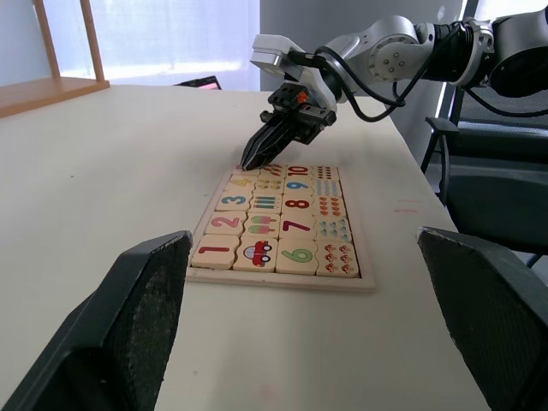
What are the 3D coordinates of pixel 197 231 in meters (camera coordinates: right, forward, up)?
(-0.059, 0.262, -0.021)

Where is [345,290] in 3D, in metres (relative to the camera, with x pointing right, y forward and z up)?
(0.045, 0.213, -0.054)

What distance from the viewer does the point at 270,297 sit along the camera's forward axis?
20.7 centimetres

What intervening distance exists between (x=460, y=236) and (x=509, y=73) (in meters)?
0.344

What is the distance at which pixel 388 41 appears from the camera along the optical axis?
34.4 centimetres

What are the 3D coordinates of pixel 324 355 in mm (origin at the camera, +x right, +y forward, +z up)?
(26, 172, -77)

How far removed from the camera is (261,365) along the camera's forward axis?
0.166m

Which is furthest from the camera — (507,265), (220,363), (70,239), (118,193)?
(118,193)

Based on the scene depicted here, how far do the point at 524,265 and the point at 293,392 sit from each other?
0.121 metres

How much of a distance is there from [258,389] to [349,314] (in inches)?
2.72

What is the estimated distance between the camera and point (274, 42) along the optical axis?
1.033 ft

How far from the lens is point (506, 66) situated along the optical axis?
33.5 centimetres

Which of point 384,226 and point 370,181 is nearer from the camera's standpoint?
point 384,226

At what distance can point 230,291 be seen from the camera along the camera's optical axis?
210mm

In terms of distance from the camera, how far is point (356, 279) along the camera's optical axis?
220mm

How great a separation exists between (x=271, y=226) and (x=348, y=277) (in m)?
0.075

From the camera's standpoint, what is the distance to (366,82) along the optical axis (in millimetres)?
371

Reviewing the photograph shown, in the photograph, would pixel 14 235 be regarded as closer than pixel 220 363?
No

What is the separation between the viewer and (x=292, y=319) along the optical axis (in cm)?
19.2

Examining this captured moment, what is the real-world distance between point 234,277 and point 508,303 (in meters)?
0.172

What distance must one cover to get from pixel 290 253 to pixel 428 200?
16.6 centimetres

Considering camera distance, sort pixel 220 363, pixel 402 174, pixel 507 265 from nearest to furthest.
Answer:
pixel 507 265, pixel 220 363, pixel 402 174

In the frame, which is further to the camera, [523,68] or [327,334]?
[523,68]
